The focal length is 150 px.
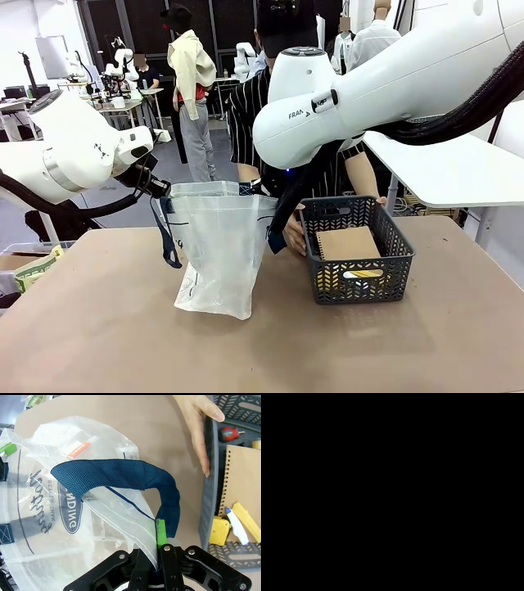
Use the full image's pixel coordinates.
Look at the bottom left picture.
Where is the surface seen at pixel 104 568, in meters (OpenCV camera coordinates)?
(-0.015, 0.046, 0.089)

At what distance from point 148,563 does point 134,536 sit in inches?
0.85

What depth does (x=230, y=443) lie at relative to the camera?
221 mm

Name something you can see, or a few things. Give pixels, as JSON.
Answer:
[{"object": "brown notebook", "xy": [240, 476]}, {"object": "navy handle", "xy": [123, 470]}]

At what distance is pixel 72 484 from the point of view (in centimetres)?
10.3

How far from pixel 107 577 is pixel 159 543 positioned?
4.5cm

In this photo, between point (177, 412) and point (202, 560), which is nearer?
point (202, 560)

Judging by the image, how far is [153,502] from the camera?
0.275m

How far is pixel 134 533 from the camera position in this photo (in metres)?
0.105

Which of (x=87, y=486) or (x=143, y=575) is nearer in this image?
(x=143, y=575)

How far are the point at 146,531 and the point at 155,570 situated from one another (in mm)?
34

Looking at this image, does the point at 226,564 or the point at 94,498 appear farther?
the point at 94,498

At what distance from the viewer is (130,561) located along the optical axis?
0.098 meters

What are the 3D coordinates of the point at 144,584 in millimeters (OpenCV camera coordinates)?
(9, 47, 71)

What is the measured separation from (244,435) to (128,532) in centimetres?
28.5

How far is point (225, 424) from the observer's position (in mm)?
215

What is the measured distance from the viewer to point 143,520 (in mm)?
123

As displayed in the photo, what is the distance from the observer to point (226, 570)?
0.233 ft
